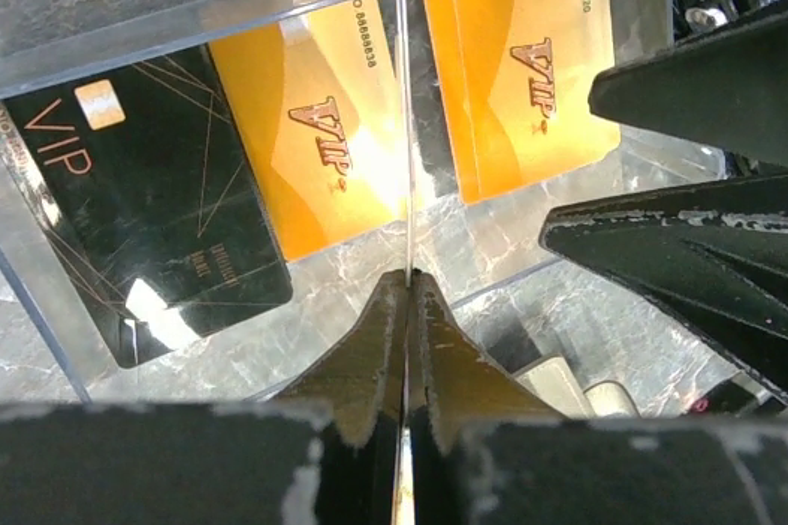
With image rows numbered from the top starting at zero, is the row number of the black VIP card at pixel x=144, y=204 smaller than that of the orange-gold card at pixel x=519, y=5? no
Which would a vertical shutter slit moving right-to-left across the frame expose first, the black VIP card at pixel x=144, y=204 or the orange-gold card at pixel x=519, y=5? the orange-gold card
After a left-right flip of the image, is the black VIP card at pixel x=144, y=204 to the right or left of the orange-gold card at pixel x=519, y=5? right
